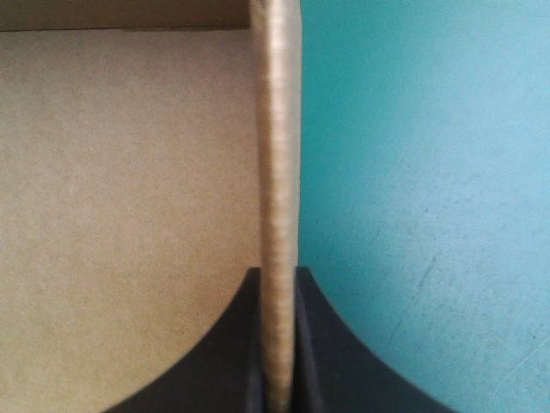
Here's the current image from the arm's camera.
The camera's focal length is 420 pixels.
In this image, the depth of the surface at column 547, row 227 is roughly 0.306 m.
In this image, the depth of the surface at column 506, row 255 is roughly 0.309 m.
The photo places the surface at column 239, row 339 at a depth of 0.081 m.
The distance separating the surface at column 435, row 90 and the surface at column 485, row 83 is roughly 0.038 m.
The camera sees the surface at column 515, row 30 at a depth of 0.354 m.
